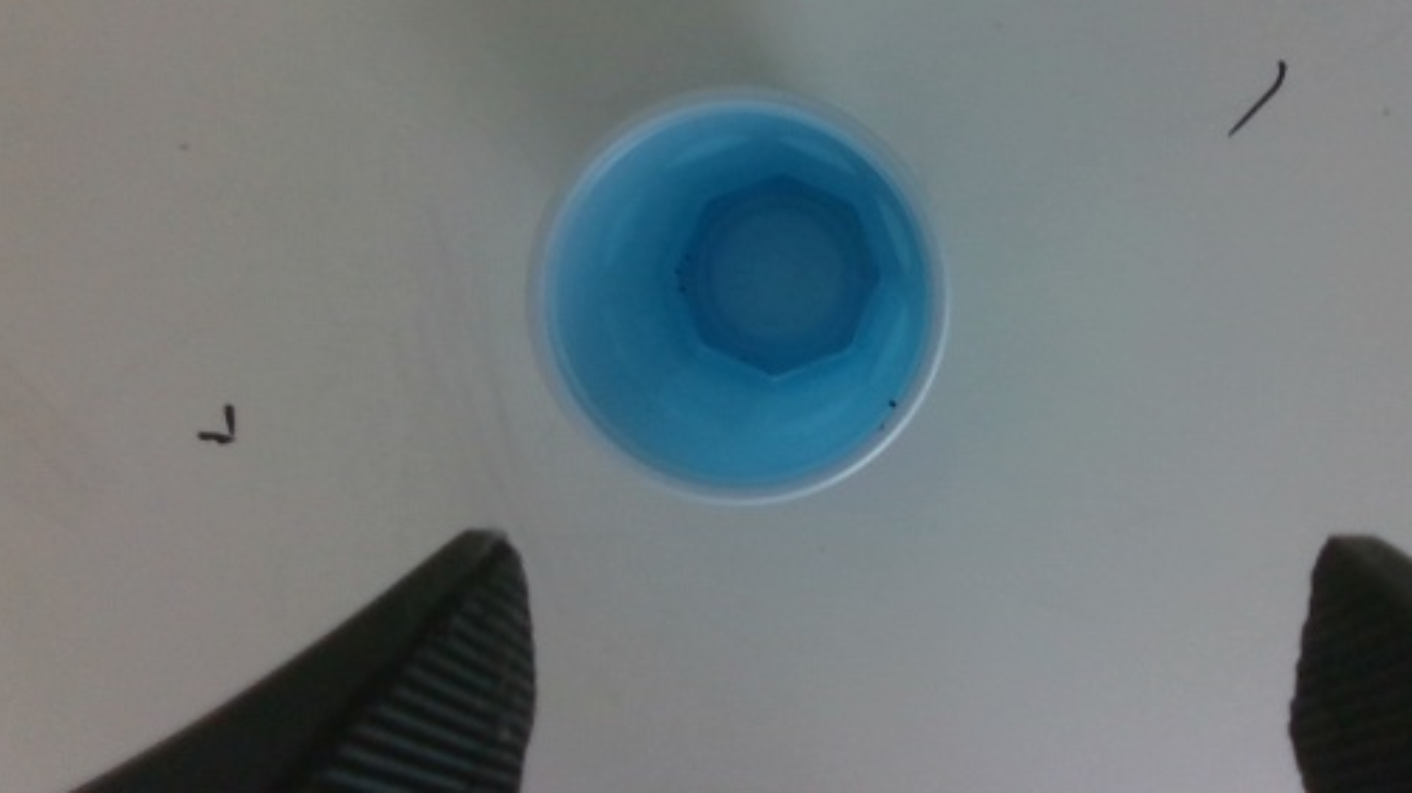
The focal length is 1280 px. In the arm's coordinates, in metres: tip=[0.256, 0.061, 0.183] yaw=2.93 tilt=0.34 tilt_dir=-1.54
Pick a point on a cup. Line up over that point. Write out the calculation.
Cup: at (741, 297)
Spot straight below the gripper: (942, 395)
Offset right in the picture: about -0.047 m
Offset up in the picture: about 0.023 m
Picture right, in the arm's axes = (cos(yaw), sin(yaw)) = (cos(2.93), sin(2.93)) = (-0.978, 0.210)
Picture up, in the arm's axes = (-sin(yaw), cos(yaw)) = (-0.210, -0.978)
Move = offset right * picture right + offset up * picture up = -0.047 * (-0.978, 0.210) + 0.023 * (-0.210, -0.978) = (0.041, -0.032) m
New position = tip + move = (0.256, 0.061) + (0.041, -0.032) = (0.297, 0.029) m
Distance to move = sqrt(0.041^2 + (-0.032)^2) = 0.052 m
Lined up before moving (within 0.02 m)? 0.052 >= 0.02, so no
